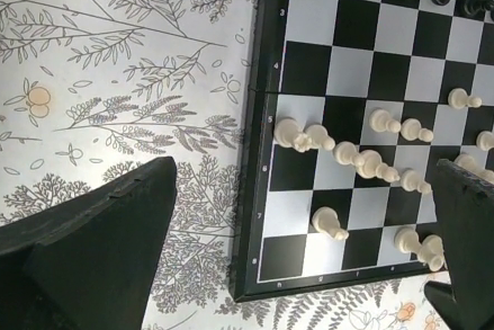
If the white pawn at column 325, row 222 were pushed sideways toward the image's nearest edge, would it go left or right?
Right.
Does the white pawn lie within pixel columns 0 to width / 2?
No.
